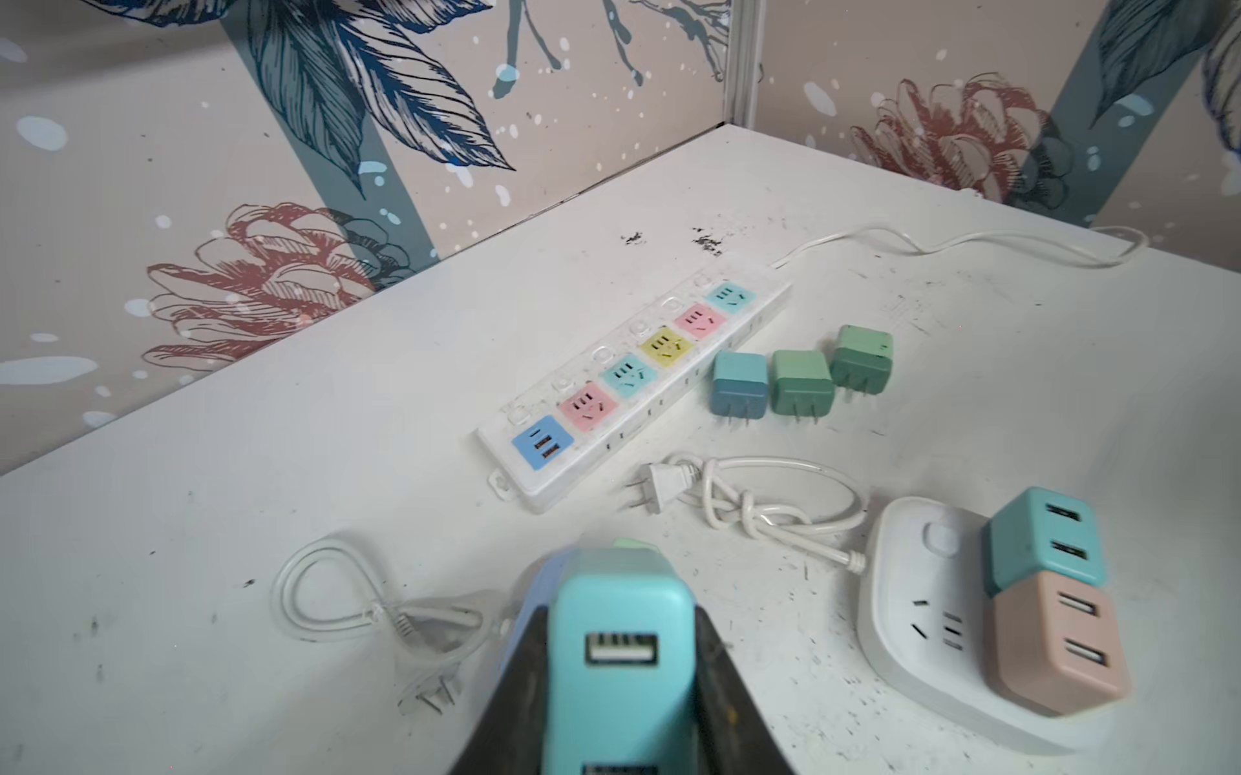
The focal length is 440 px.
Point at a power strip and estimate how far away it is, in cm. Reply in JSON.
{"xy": [588, 407], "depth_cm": 32.9}
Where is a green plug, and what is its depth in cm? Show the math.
Location: (863, 345)
Opposite edges: (855, 390), (870, 329)
Size in the image = sqrt((870 - 855)^2 + (390 - 329)^2) = 63 px
Actual size ≈ 4.9 cm
Distance = focal length * actual size / size in the image = 440 * 4.9 / 63 = 34.2 cm
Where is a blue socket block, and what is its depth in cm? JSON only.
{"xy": [1040, 534], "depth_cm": 19.7}
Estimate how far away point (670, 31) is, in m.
0.639
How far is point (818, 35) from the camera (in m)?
0.621
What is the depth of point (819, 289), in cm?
43.9
